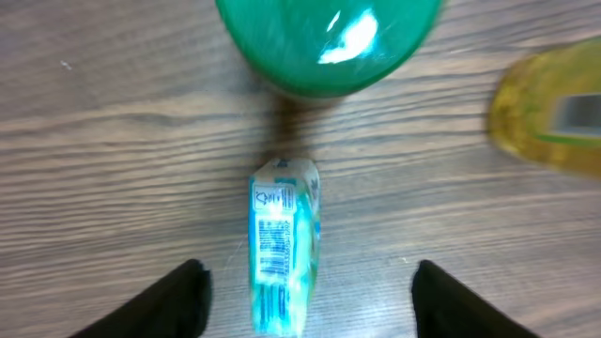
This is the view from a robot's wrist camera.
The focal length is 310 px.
In a list sorted by decreasing x-coordinate, would an object exactly at the image centre come after or before the yellow bottle at x=546, y=107?
=> after
To crop away whatever lies beyond the small teal packet at x=285, y=224, on the side opposite the yellow bottle at x=546, y=107, which edge of the image would you trim, right or left?
=> left
If this photo were rotated 180 degrees, which would then sit nearer the top edge, the small teal packet at x=285, y=224 or the yellow bottle at x=546, y=107?
=> the small teal packet
If a horizontal line sweeps up the photo from its bottom edge, which would it touch first, the small teal packet at x=285, y=224 or the yellow bottle at x=546, y=107?
=> the small teal packet
